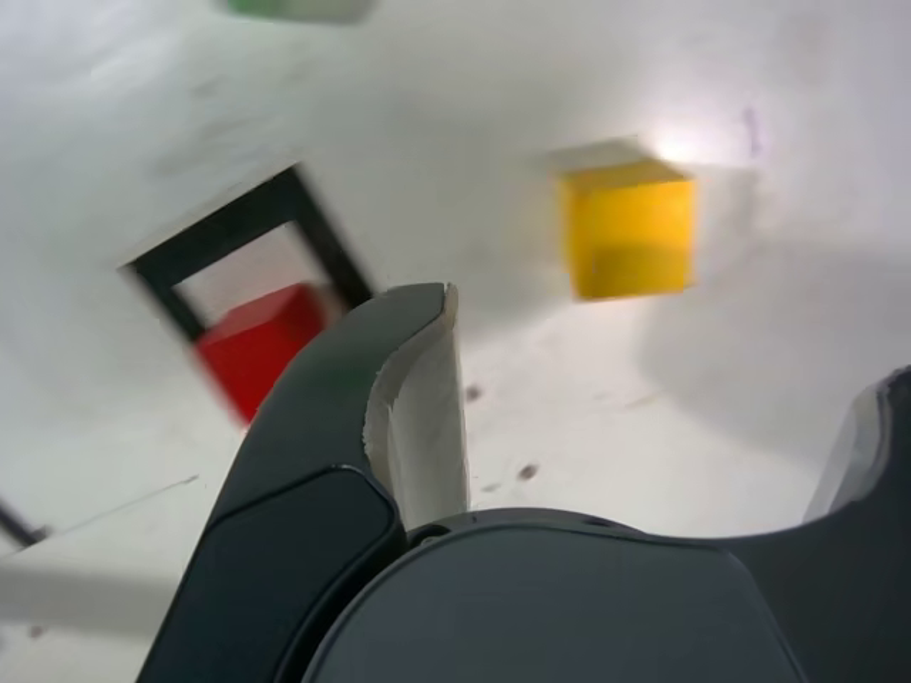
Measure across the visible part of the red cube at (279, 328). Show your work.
Real size ≈ 5.5 cm
Opposite edges: (220, 383), (317, 295)
Size in the image = sqrt((317 - 220)^2 + (383 - 295)^2) = 131 px
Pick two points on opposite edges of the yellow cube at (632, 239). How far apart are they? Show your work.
Real size ≈ 4.9 cm
Opposite edges: (624, 165), (638, 294)
Size in the image = sqrt((638 - 624)^2 + (294 - 165)^2) = 130 px
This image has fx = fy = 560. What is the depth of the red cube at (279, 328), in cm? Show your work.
Depth = focal length * real size / size in the image = 560 * 5.5 / 131 = 23.5 cm
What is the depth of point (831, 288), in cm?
23.2
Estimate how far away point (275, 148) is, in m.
0.220
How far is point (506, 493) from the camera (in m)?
0.293
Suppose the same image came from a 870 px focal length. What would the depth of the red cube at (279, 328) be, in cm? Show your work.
Depth = focal length * real size / size in the image = 870 * 5.5 / 131 = 36.5 cm
